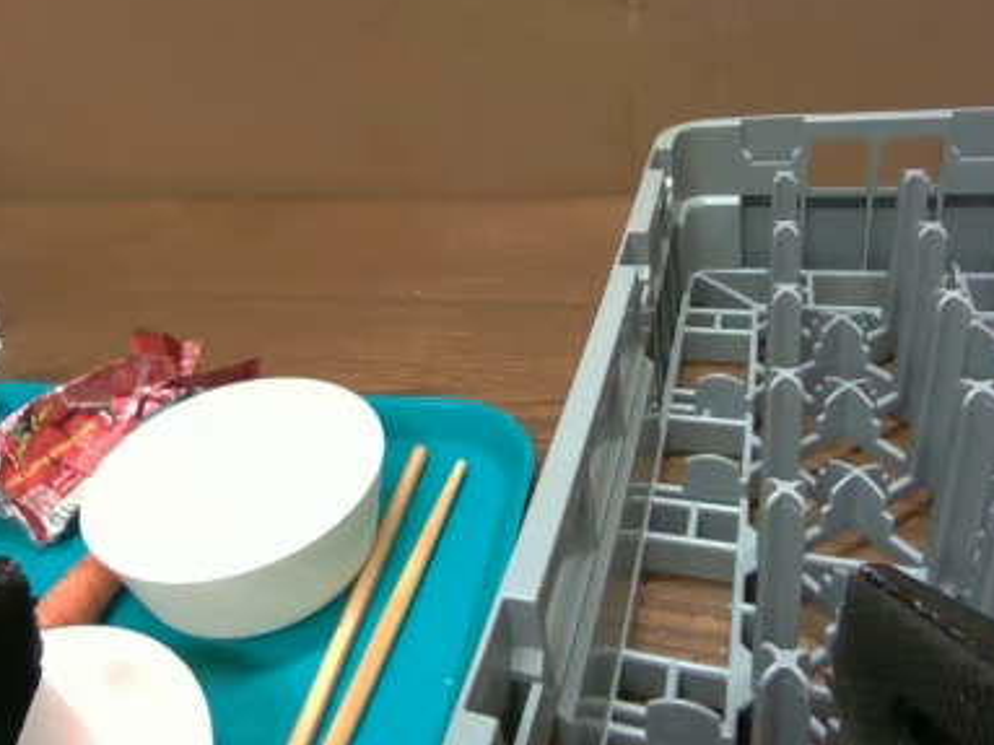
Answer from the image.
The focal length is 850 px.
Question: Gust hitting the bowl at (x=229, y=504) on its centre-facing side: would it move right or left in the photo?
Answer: left

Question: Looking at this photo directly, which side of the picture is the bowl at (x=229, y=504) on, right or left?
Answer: left

